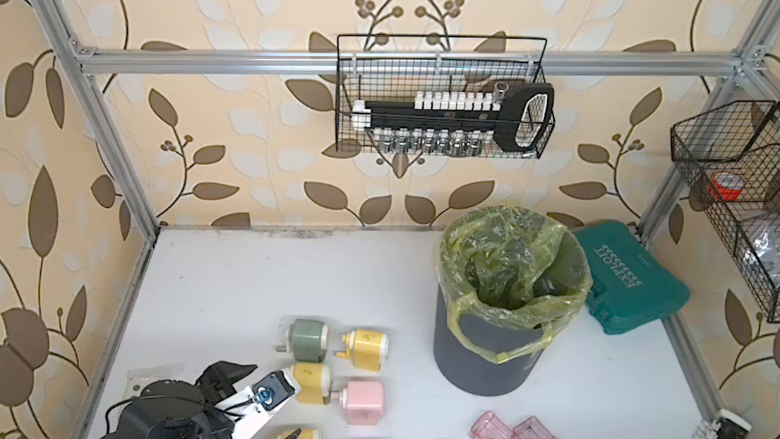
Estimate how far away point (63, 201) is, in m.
0.926
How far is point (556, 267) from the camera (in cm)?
83.9
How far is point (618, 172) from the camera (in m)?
1.140
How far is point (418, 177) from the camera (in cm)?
114.7
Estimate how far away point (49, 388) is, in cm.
88.7
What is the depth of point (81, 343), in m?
0.977
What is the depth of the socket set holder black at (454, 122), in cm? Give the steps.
Endpoints: (452, 90), (455, 155)
Real size ≈ 11.3 cm
Size in the image = √((455 - 452)² + (155 - 90)²) = 65 px
Focal length ≈ 520 px
Distance = focal length × real size / size in the image = 520 × 11.3 / 65 = 90.4 cm
